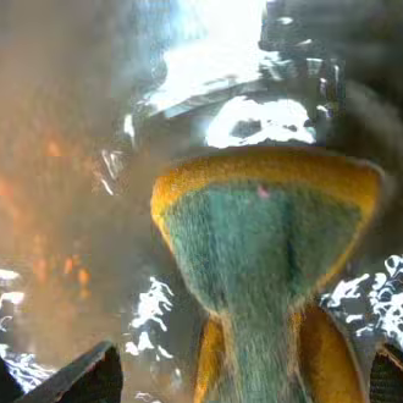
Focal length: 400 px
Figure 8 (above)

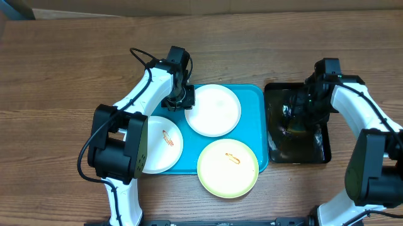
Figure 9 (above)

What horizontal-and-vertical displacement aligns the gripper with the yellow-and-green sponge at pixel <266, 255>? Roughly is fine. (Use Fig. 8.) Right 5 mm; up 30 mm.
